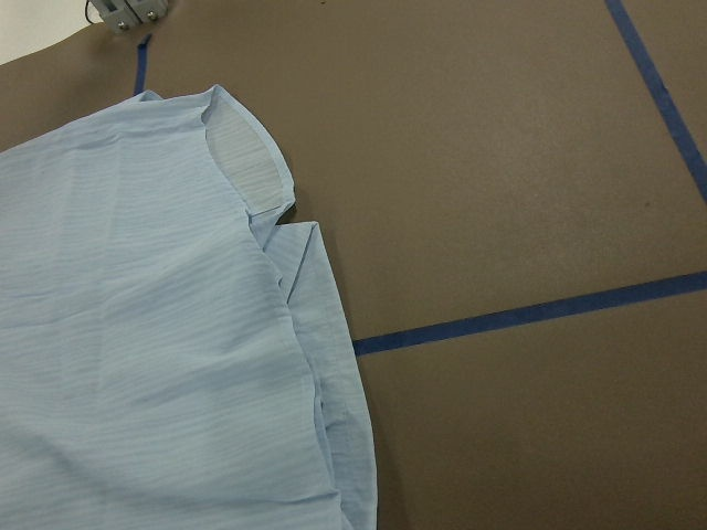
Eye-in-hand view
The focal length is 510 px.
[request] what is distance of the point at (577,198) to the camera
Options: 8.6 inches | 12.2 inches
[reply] 12.2 inches
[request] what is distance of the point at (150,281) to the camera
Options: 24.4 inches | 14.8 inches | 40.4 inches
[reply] 14.8 inches
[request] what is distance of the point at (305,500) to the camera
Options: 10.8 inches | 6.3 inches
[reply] 10.8 inches
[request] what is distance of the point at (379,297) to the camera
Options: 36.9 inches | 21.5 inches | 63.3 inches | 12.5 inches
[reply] 12.5 inches
